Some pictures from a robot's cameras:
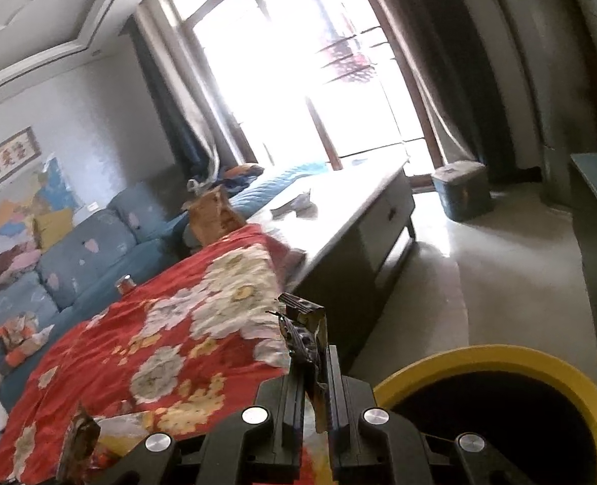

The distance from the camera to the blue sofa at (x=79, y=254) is 220.6 cm.
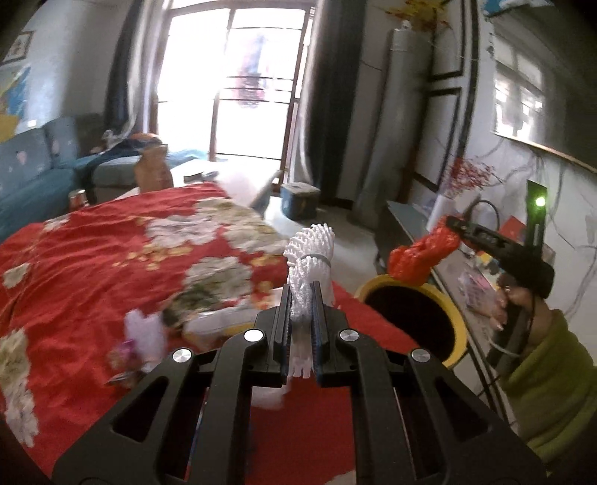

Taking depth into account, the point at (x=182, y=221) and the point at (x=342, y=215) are 176.2 cm apart.
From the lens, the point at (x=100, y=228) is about 38.6 cm away.
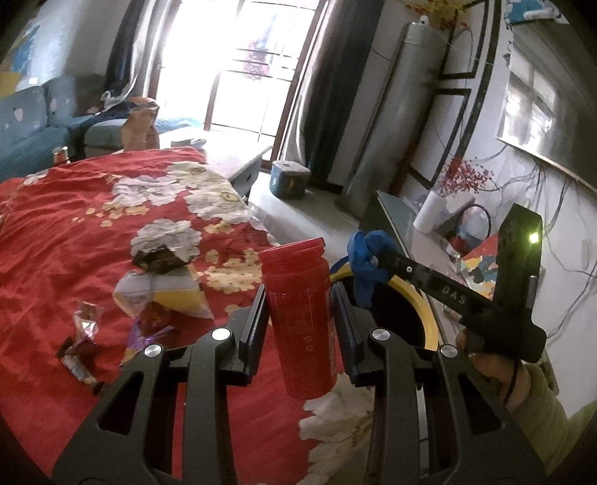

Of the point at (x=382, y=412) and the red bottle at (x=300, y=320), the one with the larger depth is the red bottle at (x=300, y=320).
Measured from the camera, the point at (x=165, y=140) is 111.3 cm away.
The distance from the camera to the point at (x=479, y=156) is 89.9 cm.
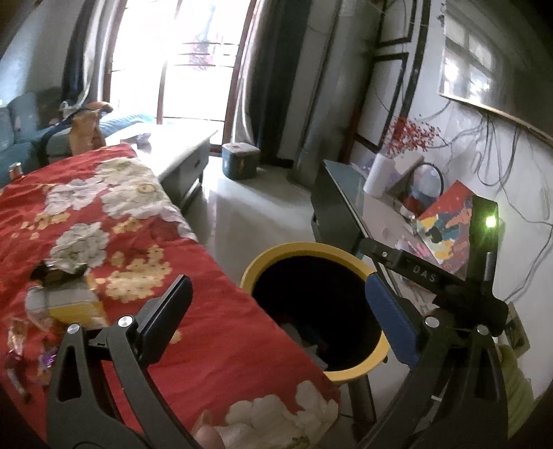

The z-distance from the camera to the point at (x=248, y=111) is 164.2 cm.
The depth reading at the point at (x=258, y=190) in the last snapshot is 164.7 cm.
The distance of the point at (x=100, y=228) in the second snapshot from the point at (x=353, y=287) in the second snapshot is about 120.6 cm.
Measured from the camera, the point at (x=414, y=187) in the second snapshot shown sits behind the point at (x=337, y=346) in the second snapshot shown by 165.5 cm.
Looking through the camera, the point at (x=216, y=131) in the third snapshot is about 214.1 cm away.
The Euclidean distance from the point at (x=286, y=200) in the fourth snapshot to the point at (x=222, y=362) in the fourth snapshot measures 148.3 cm.
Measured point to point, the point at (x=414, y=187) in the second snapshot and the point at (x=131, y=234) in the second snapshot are 192.3 cm apart.
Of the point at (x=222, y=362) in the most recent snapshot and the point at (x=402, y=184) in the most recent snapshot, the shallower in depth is the point at (x=222, y=362) in the most recent snapshot.
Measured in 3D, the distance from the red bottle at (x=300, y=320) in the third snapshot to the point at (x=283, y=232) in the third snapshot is 136.2 cm.
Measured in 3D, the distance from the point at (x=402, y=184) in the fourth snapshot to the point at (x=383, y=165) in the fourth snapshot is 21.6 cm.
